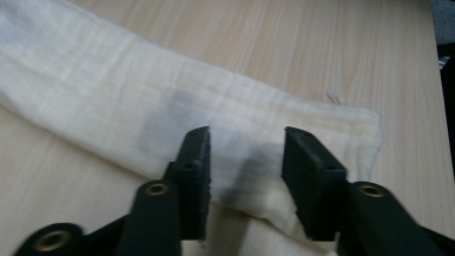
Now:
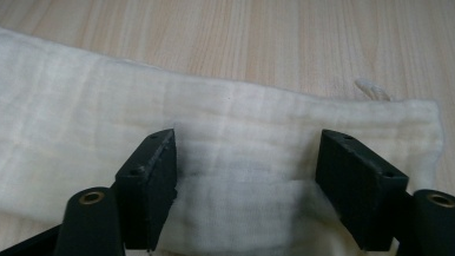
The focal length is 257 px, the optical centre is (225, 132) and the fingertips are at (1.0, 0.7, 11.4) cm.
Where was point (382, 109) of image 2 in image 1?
[340, 108]
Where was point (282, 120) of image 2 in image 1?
[263, 105]
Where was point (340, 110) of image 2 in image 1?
[308, 104]
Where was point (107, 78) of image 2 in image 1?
[140, 51]
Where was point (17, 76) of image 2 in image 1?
[73, 36]
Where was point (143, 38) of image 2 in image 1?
[171, 30]
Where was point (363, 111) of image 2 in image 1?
[326, 108]
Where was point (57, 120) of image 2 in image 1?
[96, 72]
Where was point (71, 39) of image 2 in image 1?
[117, 20]
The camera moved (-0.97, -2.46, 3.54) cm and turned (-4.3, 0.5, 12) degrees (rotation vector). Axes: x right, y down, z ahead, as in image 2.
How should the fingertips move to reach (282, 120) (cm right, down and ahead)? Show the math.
Same point in image 1: (263, 105)
Lens distortion: small
With the camera's turn undone = (263, 105) rotated by (4.3, -0.5, -12) degrees = (253, 78)
Parallax in y = 78 - 120 = -42 px
Pixels from centre = 78 - 132 = -54 px
Depth = (focal length * move down - pixels from centre * move ahead) / parallax = (257 * (-2.46) - (-54) * 3.54) / (-42) = (-632.22 - (-191.16)) / (-42) = -441.06 / (-42) = 10.5 cm
Right of the camera = (x - centre x) * depth / focal length = (282 - 225) * 10.5 / 257 = 2.3 cm
Down from the camera = (y - centre y) * depth / focal length = (120 - 132) * 10.5 / 257 = -0.5 cm
From the fingertips = (right, down, depth) - fingertips = (2.3, -0.5, 10.5) - (1.0, 0.7, 11.4) = (1.3, -1.2, -0.9) cm
If I closed now, would that point be between the fingertips? maybe
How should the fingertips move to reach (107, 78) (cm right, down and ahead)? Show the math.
Same point in image 1: (140, 51)
Lens distortion: small
With the camera's turn undone = (140, 51) rotated by (4.3, -0.5, -12) degrees = (118, 50)
Parallax in y = 50 - 78 = -28 px
Pixels from centre = 50 - 132 = -82 px
Depth = (focal length * move down - pixels from centre * move ahead) / parallax = (257 * (-2.46) - (-82) * 3.54) / (-28) = (-632.22 - (-290.28)) / (-28) = -341.94 / (-28) = 12.2 cm
Right of the camera = (x - centre x) * depth / focal length = (107 - 225) * 12.2 / 257 = -5.6 cm
Down from the camera = (y - centre y) * depth / focal length = (78 - 132) * 12.2 / 257 = -2.6 cm
From the fingertips = (right, down, depth) - fingertips = (-5.6, -2.6, 12.2) - (1.0, 0.7, 11.4) = (-6.6, -3.3, 0.8) cm
If I closed now, would that point be between the fingertips? no
